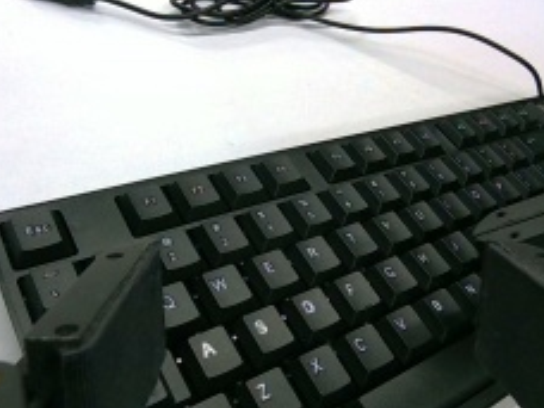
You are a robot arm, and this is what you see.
Q1. The spot at pixel column 366, row 359 and the spot at pixel column 411, row 299: how much farther off is the second one?
A1. ~1.1 inches.

Q2. In this picture, how far from the camera is the spot at pixel column 139, row 196?
A2. ~7.2 inches.

Q3. Would the spot at pixel column 101, row 206 be more than 14 inches from the camera in this shot? Yes or no?
A3. No.

